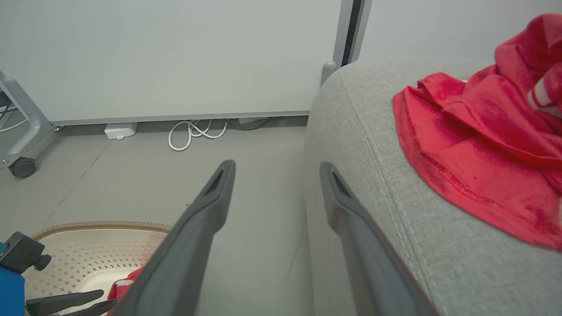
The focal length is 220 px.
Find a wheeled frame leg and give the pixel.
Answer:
(22, 166)

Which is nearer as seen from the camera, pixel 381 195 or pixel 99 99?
pixel 381 195

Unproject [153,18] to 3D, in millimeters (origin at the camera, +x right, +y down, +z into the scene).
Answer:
(-303, -331, 504)

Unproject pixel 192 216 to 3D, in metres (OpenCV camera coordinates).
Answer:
(-0.030, 0.021, 0.073)

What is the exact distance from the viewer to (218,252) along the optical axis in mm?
462

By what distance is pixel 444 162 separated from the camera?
0.489 feet

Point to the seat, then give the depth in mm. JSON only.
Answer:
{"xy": [351, 131], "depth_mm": 237}

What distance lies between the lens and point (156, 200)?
1.828 feet

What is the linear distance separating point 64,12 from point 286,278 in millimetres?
796

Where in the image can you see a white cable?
(193, 131)

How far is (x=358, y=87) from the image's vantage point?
281 mm

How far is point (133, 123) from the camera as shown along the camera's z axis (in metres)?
0.756

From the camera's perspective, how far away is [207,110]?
0.692 metres

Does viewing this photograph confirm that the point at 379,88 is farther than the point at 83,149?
No

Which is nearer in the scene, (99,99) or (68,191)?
(68,191)

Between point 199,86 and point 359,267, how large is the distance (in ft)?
2.203

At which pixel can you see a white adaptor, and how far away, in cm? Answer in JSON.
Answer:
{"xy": [120, 130], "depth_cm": 72.8}

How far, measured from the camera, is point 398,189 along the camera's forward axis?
0.163 metres

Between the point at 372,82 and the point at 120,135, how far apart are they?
0.817 meters

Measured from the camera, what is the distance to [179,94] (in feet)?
2.125
